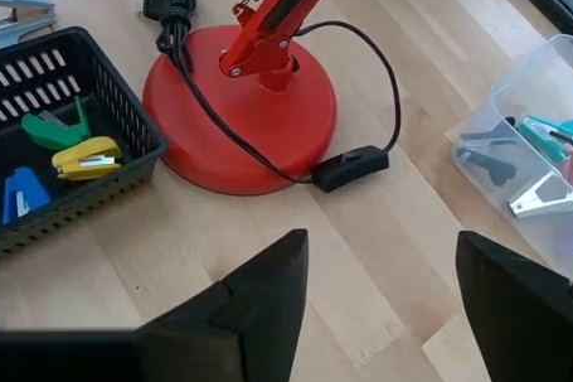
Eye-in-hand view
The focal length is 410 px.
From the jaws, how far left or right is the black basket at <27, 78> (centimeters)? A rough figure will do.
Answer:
left 22 cm
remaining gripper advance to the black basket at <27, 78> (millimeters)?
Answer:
approximately 177 mm
